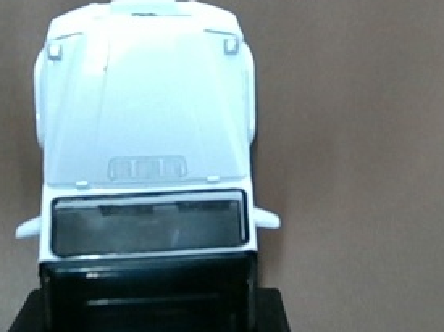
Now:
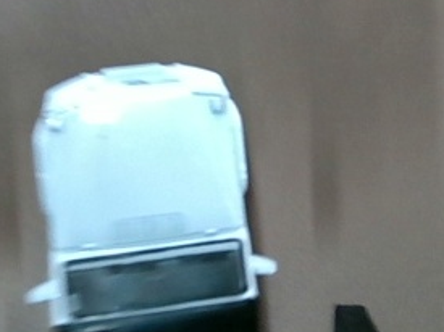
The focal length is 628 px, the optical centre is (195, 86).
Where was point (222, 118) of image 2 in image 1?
moved
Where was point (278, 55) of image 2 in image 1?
out of view
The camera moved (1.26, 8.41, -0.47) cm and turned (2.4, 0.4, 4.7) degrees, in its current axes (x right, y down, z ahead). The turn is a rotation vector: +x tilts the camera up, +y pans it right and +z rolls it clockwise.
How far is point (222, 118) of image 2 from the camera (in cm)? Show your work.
In image 1: it moved, so can't triangulate
Depth by eye ~ 15.6 cm
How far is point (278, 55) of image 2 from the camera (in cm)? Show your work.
In image 1: out of view, so can't triangulate
Depth by eye ~ 18.0 cm
